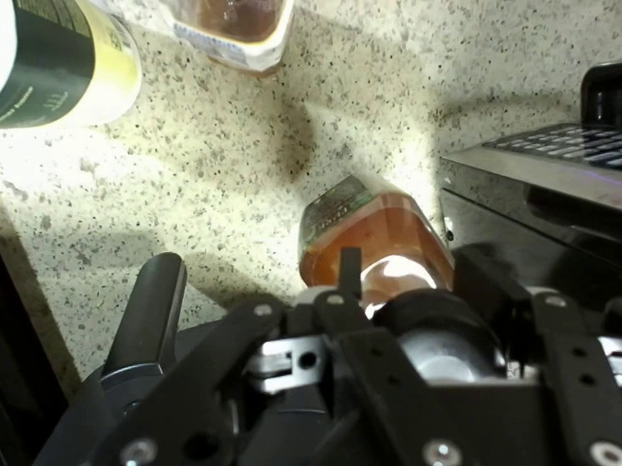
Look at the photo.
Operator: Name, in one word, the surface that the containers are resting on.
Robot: Countertop
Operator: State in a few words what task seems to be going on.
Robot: Grasping a bottle of orange-brown liquid
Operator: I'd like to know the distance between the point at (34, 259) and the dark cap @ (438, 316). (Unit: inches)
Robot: Roughly 14.2 in
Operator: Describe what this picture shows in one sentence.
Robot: A black gripper reaches over a speckled countertop with a few containers on it and a black and silver object at the right.
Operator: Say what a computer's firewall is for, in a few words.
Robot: Blocking unwanted network traffic
